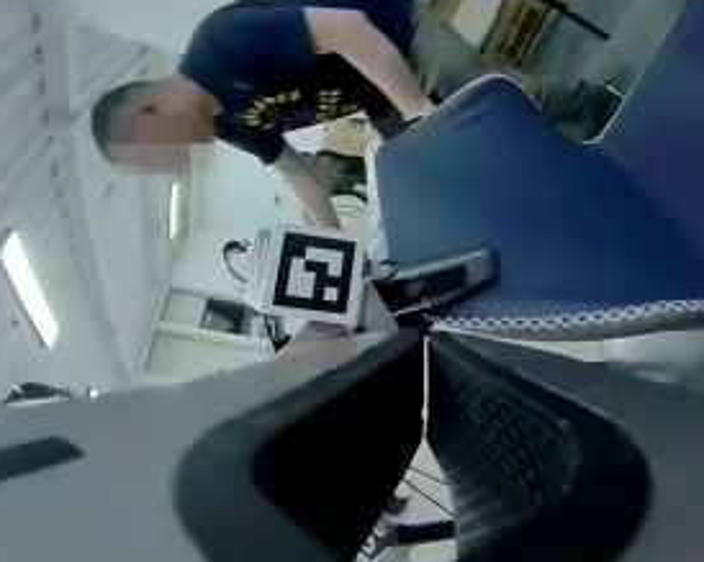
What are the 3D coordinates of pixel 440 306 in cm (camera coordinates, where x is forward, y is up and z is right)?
(32.1, -2.3, 7.1)

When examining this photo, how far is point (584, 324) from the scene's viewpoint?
0.31m

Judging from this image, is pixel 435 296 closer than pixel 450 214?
Yes

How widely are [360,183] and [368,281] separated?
254.5cm

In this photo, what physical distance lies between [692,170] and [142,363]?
5.99 metres

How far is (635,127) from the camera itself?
466mm

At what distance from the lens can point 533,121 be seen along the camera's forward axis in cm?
44.2

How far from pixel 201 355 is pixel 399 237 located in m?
5.54

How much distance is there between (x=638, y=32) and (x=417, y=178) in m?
1.08

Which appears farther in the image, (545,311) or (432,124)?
(432,124)

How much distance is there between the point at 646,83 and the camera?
44.3cm

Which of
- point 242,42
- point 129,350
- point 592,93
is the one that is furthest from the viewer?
point 129,350

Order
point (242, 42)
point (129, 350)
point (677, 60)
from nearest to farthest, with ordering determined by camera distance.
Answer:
point (677, 60) → point (242, 42) → point (129, 350)

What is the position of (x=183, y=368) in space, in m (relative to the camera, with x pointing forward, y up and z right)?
(5.339, -1.217, -2.213)

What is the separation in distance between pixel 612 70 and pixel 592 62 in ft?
0.38

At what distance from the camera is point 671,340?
790 millimetres

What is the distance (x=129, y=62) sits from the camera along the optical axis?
3179 mm

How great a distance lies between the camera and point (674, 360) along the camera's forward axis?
0.78 meters

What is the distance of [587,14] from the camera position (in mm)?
1015

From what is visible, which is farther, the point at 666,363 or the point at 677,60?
the point at 666,363

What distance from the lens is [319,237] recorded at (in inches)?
10.89

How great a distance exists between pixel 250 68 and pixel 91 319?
420.1 centimetres

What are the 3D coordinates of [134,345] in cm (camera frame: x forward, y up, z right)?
(531.5, -98.1, -291.4)
